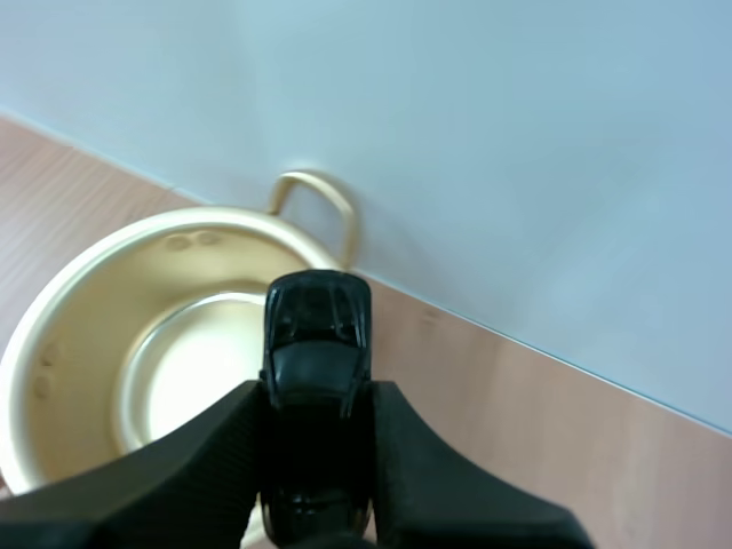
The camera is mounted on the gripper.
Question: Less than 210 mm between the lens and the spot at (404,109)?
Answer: yes

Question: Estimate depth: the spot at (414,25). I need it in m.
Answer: 0.131 m

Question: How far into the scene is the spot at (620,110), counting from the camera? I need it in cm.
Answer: 12.2 cm

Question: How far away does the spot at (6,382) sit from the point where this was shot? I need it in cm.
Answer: 19.0 cm

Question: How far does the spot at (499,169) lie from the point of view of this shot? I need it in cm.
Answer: 16.3 cm

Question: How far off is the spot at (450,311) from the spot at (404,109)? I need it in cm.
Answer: 15.2 cm

